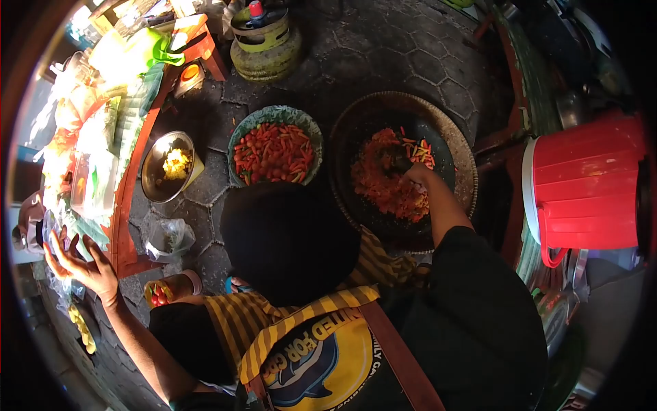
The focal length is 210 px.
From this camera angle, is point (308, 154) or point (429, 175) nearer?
point (429, 175)

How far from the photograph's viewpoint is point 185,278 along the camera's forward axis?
565 millimetres

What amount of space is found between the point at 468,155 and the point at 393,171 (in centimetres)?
35.7

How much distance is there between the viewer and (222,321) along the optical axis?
303mm

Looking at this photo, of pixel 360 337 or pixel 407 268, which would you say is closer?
pixel 360 337

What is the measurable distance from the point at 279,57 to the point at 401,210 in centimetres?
61.3

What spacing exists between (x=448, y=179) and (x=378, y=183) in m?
0.254

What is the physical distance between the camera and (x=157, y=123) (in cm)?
62.1

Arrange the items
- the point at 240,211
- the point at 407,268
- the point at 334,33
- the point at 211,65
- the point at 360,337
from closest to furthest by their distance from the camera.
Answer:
the point at 360,337, the point at 240,211, the point at 407,268, the point at 211,65, the point at 334,33

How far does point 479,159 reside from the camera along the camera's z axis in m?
0.730

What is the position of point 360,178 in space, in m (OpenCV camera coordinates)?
(0.087, -0.088, 0.623)

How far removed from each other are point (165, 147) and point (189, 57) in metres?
0.336

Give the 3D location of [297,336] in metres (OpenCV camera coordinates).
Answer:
(-0.043, 0.161, 0.226)

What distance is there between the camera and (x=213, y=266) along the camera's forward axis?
0.632 meters

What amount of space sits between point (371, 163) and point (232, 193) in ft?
1.471

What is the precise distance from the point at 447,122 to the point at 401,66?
12.47 inches

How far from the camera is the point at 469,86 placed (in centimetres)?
75.1

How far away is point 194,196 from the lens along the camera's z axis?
25.30 inches

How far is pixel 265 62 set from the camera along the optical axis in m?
0.507

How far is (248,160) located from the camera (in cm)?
58.7

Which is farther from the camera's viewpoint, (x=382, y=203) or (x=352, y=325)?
(x=382, y=203)

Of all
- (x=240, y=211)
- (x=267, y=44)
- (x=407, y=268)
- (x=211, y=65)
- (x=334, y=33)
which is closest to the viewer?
(x=240, y=211)

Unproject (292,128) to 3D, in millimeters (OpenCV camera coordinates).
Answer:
(-129, -259, 650)
